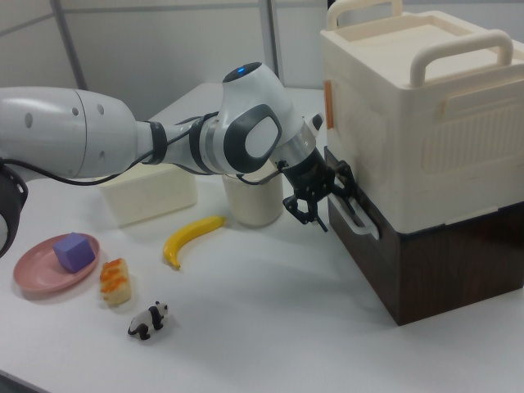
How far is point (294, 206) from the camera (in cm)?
91.1
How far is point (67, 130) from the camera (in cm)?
55.6
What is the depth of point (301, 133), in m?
0.82
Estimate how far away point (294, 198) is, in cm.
90.8
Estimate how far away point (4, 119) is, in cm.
52.2
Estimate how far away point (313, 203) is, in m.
0.91
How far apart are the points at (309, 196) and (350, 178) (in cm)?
8.1
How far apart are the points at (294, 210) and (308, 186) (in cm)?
6.5
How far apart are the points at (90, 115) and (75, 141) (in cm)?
3.5
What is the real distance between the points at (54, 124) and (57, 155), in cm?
3.6
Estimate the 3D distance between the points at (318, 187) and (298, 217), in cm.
6.7
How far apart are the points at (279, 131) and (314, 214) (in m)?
0.21
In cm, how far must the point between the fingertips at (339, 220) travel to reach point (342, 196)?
6.0
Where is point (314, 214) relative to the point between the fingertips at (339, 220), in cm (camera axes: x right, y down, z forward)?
-5.1, -1.4, -3.6
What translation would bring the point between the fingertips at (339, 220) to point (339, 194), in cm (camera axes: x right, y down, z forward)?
-0.7, -5.0, -4.8
